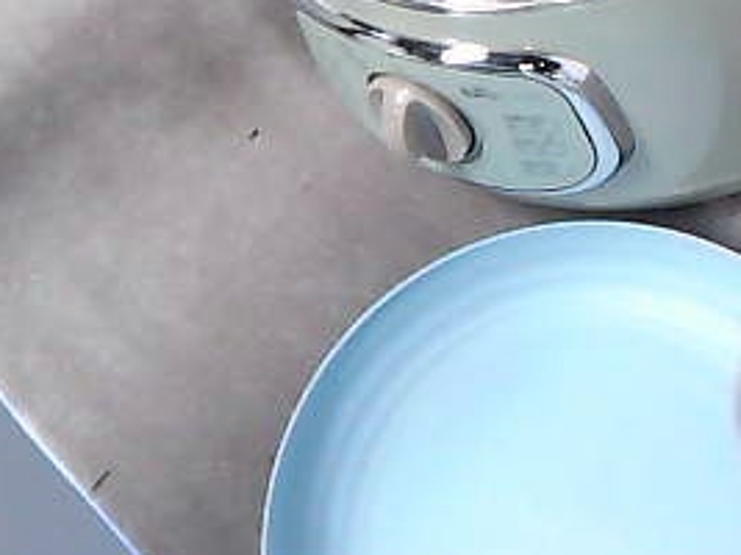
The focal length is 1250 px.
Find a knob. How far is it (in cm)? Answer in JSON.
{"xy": [417, 120], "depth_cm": 39.8}
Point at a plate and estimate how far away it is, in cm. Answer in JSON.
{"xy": [514, 550], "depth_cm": 39.8}
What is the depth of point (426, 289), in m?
0.445
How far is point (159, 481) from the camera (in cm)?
47.2
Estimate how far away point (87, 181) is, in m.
0.571
